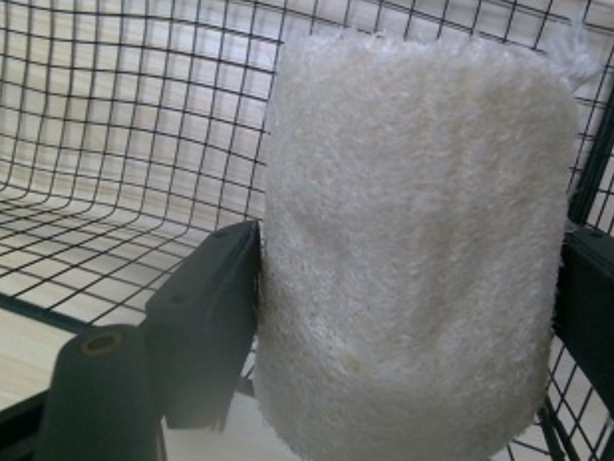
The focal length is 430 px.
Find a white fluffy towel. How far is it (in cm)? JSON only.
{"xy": [424, 130], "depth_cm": 6.6}
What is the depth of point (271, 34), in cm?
18.3
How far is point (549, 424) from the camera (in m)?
0.140
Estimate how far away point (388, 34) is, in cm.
17.4
